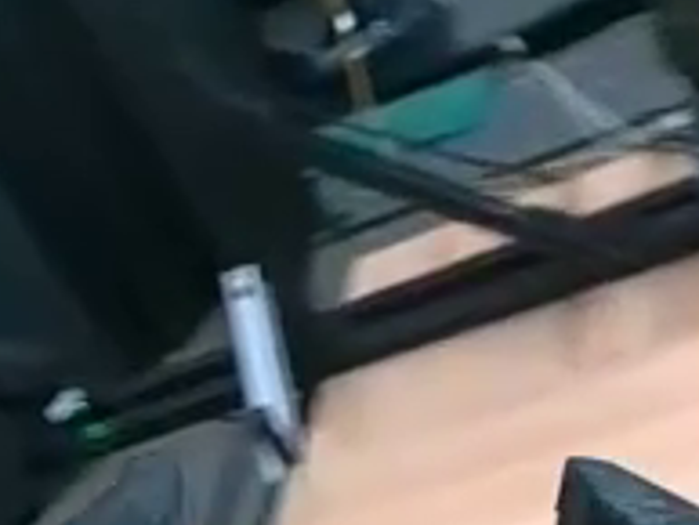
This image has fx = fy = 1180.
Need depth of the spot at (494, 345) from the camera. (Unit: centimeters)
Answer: Approximately 79.1 cm
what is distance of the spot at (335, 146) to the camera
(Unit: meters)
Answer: Approximately 0.802 m
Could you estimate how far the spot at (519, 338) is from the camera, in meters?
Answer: Approximately 0.784 m
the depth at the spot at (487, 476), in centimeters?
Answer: Approximately 42.4 cm
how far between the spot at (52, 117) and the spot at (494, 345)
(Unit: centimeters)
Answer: Approximately 188.4 cm
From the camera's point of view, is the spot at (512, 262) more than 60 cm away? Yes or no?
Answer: Yes
